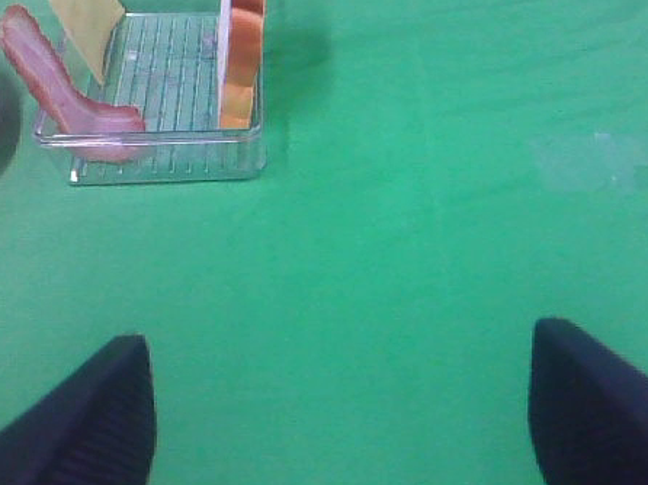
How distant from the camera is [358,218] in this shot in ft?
1.470

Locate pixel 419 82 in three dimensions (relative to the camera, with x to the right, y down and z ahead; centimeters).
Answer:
(6.9, -11.7, 52.0)

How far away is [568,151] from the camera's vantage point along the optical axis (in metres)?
0.483

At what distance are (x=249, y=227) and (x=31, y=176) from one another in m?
0.145

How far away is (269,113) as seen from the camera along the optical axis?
49.9 cm

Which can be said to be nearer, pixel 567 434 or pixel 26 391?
pixel 567 434

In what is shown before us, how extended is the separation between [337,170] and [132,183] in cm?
13.1

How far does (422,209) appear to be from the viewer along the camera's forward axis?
1.487 ft

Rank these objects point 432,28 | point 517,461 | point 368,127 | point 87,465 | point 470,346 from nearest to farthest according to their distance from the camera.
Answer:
1. point 87,465
2. point 517,461
3. point 470,346
4. point 368,127
5. point 432,28

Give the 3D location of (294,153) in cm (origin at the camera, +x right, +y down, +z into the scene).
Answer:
(-2.0, -5.9, 47.8)

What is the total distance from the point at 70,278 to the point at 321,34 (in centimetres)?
26.3

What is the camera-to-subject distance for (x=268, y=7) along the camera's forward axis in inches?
22.32

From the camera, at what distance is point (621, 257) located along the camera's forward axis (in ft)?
1.428

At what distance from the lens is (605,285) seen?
0.424m

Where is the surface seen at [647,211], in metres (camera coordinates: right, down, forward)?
(0.202, -0.020, 0.456)

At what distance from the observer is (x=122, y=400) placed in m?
0.104

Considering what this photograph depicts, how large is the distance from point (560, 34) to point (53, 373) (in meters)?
0.430

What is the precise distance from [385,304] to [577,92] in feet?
0.751

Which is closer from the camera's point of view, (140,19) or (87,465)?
(87,465)

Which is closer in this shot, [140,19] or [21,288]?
[21,288]

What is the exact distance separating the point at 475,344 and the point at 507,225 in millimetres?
86

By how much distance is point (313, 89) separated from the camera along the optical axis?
51.3 cm

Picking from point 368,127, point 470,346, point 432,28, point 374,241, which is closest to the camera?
point 470,346
